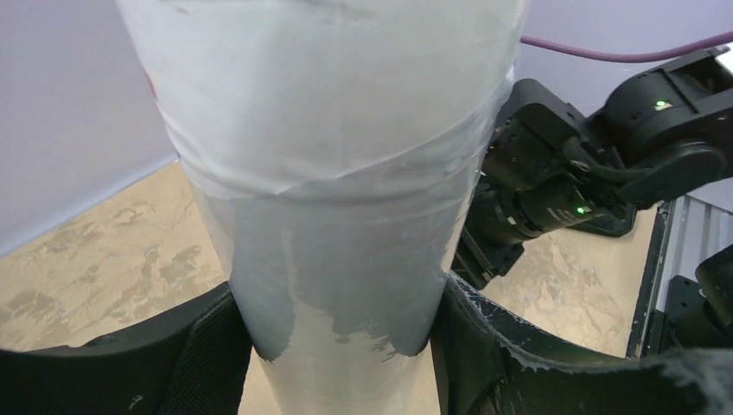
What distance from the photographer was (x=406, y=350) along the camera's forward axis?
111 mm

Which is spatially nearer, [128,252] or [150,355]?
[150,355]

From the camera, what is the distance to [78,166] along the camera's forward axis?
51.9 centimetres

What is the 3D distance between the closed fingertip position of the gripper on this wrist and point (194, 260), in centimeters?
40.9

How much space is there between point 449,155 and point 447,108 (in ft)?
0.034

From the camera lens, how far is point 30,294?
44.2 centimetres

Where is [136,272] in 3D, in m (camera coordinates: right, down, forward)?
(-0.301, 0.079, 0.470)

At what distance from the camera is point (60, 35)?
1.437ft

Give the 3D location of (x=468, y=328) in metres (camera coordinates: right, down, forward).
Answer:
(0.026, 0.032, 0.102)

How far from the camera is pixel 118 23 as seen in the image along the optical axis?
0.480 m

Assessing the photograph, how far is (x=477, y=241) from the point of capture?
339 mm

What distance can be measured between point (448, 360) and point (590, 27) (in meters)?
0.625

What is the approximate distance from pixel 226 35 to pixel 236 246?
4.5 cm

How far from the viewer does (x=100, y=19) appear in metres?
0.463

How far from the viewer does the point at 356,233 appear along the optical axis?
0.236ft

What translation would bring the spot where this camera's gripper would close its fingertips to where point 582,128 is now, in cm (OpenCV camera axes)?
(15.1, -8.1, 10.3)

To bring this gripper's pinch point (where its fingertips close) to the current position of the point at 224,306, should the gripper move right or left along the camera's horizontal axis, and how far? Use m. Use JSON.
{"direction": "left", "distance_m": 0.035}

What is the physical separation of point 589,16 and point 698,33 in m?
0.136

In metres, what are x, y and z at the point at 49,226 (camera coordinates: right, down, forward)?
(-0.451, 0.022, 0.514)

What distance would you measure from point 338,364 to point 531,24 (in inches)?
26.29

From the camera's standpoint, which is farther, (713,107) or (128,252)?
(128,252)

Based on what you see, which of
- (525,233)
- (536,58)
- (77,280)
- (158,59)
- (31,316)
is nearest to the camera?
(158,59)

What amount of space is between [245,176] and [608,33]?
66.7 centimetres

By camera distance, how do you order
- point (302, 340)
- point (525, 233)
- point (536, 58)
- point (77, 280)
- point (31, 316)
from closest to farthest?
point (302, 340) → point (525, 233) → point (31, 316) → point (77, 280) → point (536, 58)

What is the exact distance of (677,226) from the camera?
571 millimetres

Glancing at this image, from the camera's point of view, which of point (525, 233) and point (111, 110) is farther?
point (111, 110)

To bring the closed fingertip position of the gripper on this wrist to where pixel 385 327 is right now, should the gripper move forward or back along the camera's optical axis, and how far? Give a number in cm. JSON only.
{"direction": "back", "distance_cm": 5.2}
